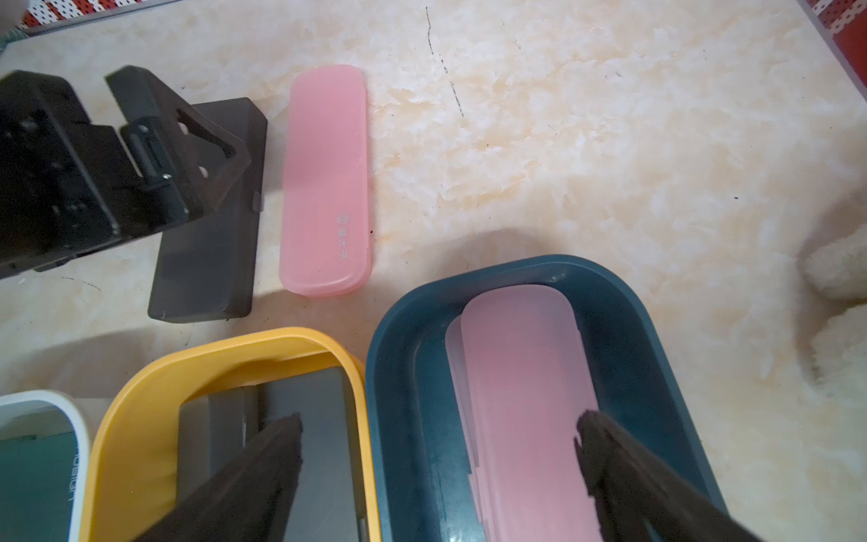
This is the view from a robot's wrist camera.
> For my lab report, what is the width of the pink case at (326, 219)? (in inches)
3.2 in.
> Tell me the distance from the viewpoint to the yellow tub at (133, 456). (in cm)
19.3 cm.
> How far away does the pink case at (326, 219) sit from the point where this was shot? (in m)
0.269 m.
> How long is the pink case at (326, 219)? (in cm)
22.8 cm.
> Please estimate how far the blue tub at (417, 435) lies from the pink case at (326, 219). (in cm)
18.1 cm.
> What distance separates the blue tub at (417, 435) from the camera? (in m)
0.220 m.
